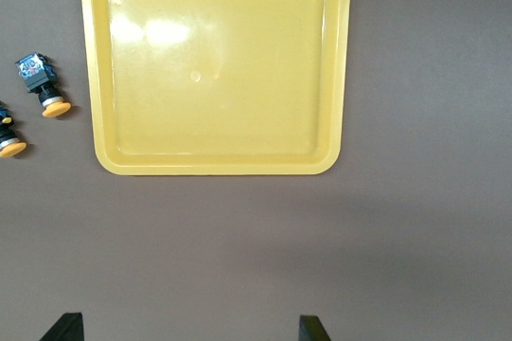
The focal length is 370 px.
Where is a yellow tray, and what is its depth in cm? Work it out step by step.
Location: (218, 56)
Endpoints: (88, 68), (345, 67)
Size in the image = sqrt((345 - 88)**2 + (68 - 67)**2) = 257 px
Real size ~ 33.8 cm
Distance = focal length * real size / size in the image = 370 * 33.8 / 257 = 48.7 cm
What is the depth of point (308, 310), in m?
0.574
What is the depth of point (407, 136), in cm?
50.7
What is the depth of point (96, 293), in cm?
58.4
